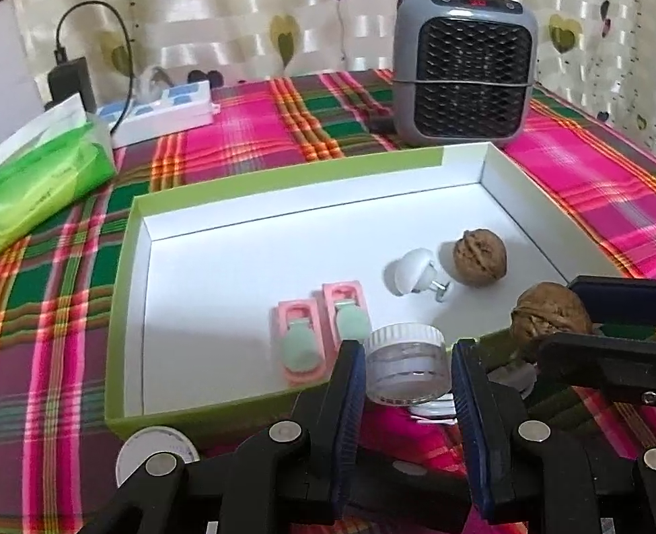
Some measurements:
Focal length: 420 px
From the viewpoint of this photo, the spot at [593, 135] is 0.368 meters away.
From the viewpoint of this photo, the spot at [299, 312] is 0.186 meters away.
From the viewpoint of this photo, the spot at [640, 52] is 0.600 meters away.
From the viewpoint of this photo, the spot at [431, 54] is 0.272 meters away.
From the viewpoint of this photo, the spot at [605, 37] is 0.601 meters away.
